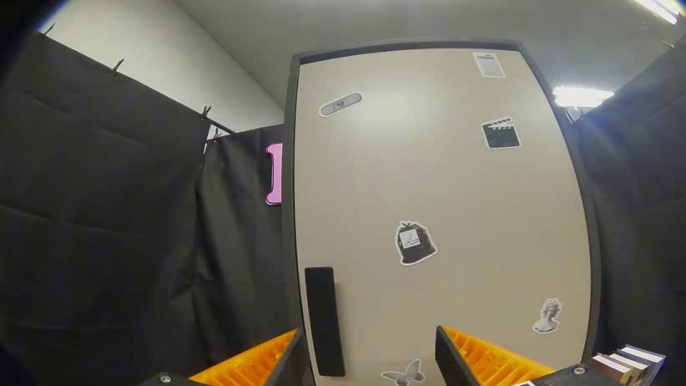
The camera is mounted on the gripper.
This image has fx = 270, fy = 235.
(1) how far away is the dark vertical handle at [325, 321] from the camera in this shot
a: 52.9 centimetres
b: 11.3 centimetres
c: 24.5 centimetres
Solution: c
(2) How far away from the viewer does the cabinet door at [442, 238] sit?
a: 25.5 centimetres
b: 53.4 centimetres
Solution: a
(3) How much distance separates the camera from the point at [239, 90]?
a: 365.5 centimetres
b: 219.3 centimetres
c: 608.9 centimetres
Solution: b
